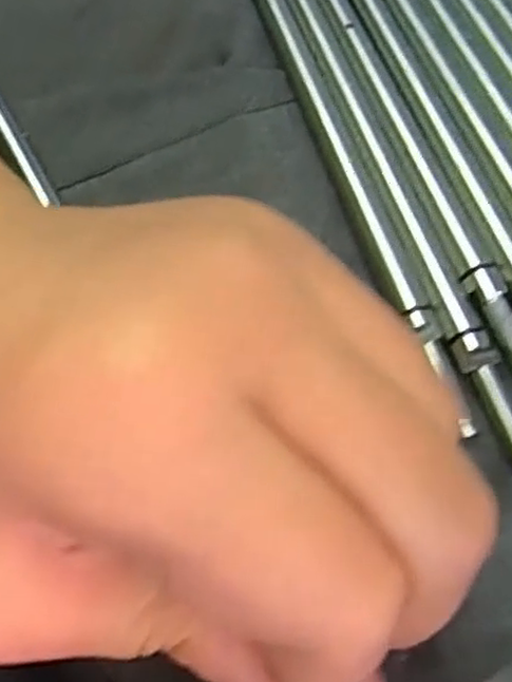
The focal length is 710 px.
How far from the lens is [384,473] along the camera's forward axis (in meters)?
0.089

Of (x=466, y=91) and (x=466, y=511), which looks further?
(x=466, y=91)

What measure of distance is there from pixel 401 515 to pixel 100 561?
0.046 metres

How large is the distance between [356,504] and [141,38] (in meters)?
0.160

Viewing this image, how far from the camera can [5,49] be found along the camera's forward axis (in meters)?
0.204

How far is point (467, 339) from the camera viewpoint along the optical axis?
139 mm

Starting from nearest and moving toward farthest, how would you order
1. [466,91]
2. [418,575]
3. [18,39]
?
[418,575] → [466,91] → [18,39]

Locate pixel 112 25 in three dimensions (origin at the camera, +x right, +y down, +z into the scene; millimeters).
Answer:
(-43, -94, 204)

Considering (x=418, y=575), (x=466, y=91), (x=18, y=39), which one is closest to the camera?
(x=418, y=575)

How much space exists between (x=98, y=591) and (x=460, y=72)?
13.6cm

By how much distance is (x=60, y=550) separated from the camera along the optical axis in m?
0.108

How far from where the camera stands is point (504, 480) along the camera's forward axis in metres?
0.133

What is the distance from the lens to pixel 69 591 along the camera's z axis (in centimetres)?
10.9

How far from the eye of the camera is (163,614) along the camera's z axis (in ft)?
0.359

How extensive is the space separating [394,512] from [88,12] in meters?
0.183

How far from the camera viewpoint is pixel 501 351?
139 mm

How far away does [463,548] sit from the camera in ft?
0.300

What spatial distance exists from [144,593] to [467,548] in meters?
0.047

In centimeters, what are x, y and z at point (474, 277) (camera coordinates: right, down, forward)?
(4.6, -1.3, 14.4)

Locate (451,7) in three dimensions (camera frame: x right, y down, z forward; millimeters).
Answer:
(52, -89, 177)
